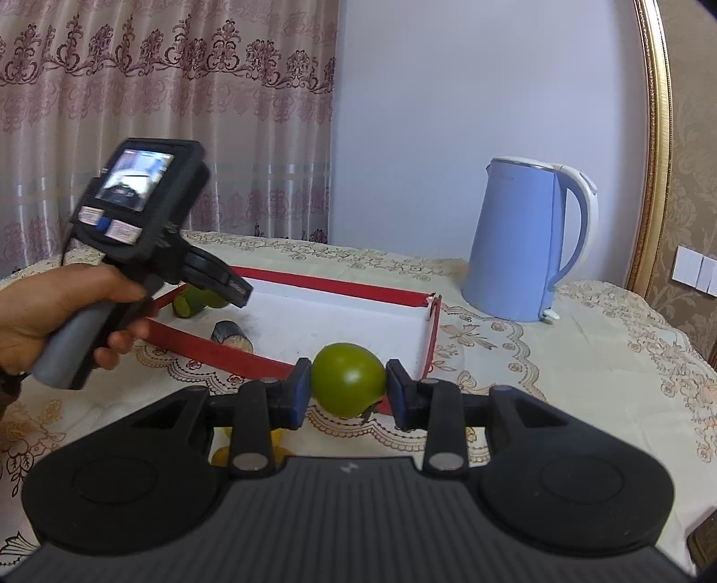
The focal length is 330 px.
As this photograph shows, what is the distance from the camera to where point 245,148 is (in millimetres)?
1131

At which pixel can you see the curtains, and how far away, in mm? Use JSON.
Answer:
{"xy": [157, 112], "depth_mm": 848}

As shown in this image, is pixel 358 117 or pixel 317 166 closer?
pixel 358 117

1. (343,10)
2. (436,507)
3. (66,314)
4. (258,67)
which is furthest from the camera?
(343,10)

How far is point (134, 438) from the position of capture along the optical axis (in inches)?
2.19

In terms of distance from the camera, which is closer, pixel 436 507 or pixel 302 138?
pixel 436 507

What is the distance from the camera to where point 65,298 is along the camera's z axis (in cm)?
15.0

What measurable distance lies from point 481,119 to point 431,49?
35.0cm

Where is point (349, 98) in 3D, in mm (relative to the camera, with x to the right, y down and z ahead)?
(-1, -802, 1279)

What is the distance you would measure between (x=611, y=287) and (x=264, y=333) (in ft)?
2.479

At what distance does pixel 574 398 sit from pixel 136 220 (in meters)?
0.404

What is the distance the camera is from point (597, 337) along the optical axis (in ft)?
1.290

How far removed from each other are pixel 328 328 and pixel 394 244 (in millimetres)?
1017

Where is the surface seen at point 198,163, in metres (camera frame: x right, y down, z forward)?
(-0.094, -0.076, 0.185)

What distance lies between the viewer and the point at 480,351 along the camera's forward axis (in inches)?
14.18

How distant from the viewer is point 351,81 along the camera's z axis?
4.091 feet

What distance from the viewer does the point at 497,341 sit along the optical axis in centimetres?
38.5

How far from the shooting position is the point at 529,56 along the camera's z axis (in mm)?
782
